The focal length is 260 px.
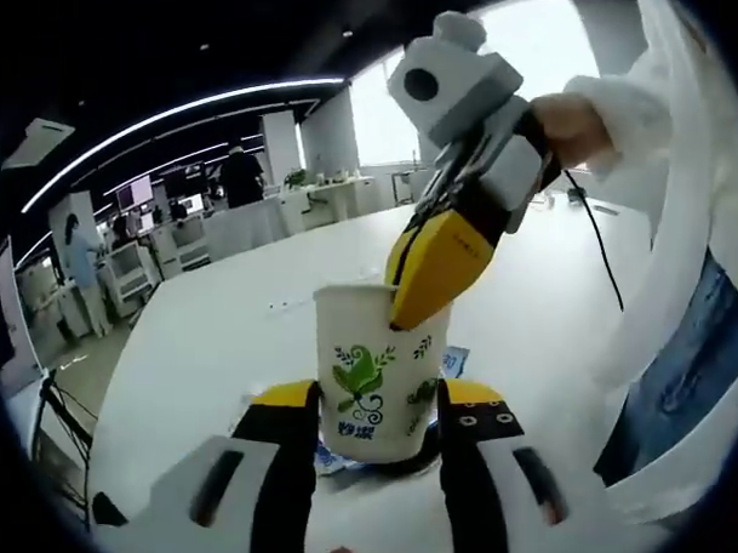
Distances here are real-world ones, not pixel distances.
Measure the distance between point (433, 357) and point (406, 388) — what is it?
0.062 ft

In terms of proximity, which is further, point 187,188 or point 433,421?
point 187,188

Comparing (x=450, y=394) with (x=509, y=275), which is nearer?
(x=450, y=394)

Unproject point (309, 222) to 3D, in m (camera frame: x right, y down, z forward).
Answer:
(-1.063, -0.955, 4.408)

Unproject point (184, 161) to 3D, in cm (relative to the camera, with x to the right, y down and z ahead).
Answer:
(-406.0, -244.1, 408.1)

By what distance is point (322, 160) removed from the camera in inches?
213.22

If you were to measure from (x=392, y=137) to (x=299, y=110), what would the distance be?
3.198 meters

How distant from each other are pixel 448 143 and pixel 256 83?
4.496 metres

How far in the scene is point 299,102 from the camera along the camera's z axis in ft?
14.833

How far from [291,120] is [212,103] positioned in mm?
2012

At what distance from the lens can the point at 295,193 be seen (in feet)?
10.860

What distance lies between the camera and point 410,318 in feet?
0.325

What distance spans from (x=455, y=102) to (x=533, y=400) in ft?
1.054

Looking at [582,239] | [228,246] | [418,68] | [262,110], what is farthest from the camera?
[262,110]

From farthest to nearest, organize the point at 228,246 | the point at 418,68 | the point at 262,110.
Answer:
the point at 262,110 > the point at 228,246 > the point at 418,68

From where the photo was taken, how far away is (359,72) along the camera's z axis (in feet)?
10.999

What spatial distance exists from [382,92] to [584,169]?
3039 millimetres

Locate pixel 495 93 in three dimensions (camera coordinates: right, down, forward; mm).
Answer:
(70, -102, 103)

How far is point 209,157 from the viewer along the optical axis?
438.0 centimetres

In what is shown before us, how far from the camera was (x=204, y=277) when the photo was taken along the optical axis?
0.809m

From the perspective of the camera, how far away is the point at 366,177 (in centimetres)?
341.3

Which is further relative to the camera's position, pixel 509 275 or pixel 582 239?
pixel 582 239

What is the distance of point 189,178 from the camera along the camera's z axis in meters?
2.546
